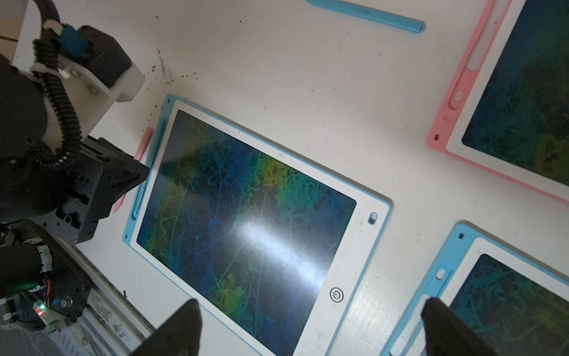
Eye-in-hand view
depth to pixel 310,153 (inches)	9.7
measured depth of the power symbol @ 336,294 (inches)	9.3
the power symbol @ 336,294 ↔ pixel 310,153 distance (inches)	5.0
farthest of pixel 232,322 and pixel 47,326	pixel 47,326
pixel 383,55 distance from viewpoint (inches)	8.6
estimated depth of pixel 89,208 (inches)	9.3
